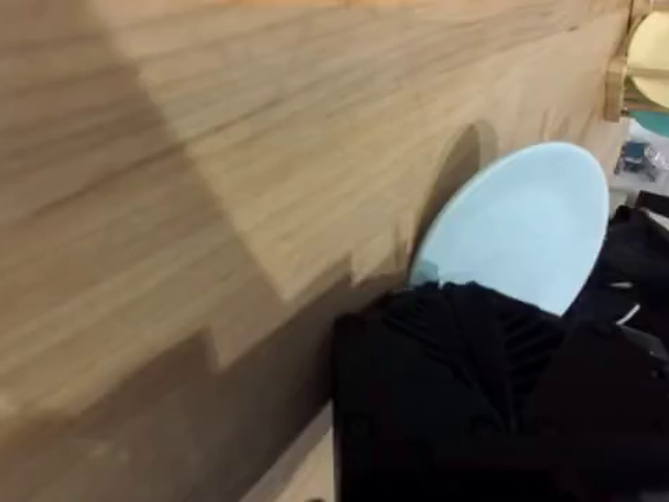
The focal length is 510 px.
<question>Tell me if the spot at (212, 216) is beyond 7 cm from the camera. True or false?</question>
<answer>True.</answer>
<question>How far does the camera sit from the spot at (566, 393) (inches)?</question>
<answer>4.8</answer>
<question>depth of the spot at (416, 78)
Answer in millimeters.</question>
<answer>156</answer>
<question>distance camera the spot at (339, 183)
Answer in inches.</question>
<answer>5.3</answer>
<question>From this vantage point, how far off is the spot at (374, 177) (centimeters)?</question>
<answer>15.2</answer>
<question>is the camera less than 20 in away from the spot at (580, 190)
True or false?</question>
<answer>True.</answer>
